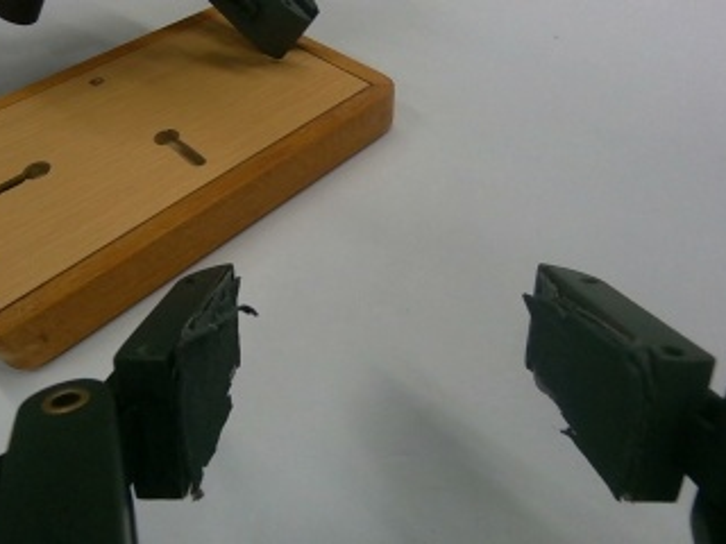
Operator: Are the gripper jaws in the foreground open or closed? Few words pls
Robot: Open, nothing between them
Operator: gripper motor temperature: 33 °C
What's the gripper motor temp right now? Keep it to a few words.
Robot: 33 °C
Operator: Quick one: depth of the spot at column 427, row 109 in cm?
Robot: 22.6cm
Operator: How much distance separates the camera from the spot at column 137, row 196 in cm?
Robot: 16.4cm
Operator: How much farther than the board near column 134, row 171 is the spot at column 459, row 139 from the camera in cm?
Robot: 4.1cm
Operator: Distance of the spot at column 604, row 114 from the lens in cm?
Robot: 22.2cm
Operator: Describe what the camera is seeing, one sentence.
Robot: A wooden board with keyhole-shaped slots lies on a white surface at the upper left, with worn black gripper jaws in the foreground and other dark parts at the top edge.
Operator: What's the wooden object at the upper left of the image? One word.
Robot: Board
